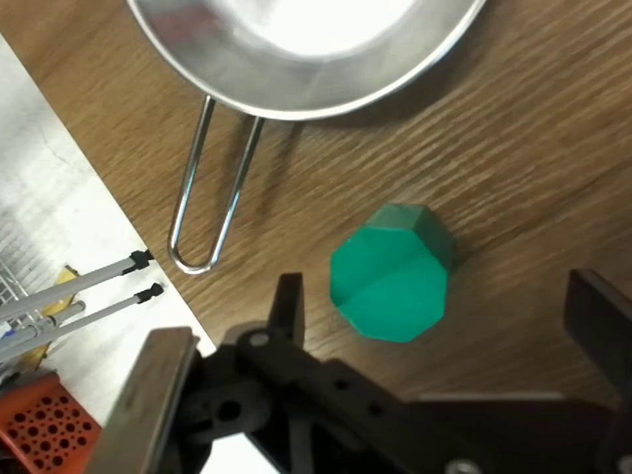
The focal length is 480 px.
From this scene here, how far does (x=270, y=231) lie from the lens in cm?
21.4

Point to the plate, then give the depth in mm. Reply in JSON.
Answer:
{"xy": [303, 99], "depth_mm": 174}

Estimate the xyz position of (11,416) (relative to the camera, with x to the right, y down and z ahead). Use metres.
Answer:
(-0.677, 0.401, 1.131)

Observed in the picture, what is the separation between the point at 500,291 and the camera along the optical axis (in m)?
0.19

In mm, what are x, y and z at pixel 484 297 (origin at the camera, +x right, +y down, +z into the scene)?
(68, 25, 191)

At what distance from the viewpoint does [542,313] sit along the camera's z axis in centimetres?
18.5

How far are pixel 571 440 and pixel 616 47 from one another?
0.447 feet

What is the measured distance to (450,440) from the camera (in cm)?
7.3

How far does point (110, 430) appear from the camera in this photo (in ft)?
0.29

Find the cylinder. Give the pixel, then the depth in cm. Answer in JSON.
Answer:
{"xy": [389, 283], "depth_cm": 15.7}

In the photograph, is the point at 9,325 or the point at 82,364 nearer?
the point at 9,325

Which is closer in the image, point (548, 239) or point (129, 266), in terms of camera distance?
point (548, 239)

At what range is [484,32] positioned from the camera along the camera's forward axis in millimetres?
168

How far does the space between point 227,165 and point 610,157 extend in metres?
0.15

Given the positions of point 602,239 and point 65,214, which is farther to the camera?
point 65,214

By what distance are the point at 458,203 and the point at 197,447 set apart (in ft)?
0.41

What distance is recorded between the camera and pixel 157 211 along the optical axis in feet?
0.75

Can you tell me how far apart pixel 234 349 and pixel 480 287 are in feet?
0.38

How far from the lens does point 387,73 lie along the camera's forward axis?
0.541ft
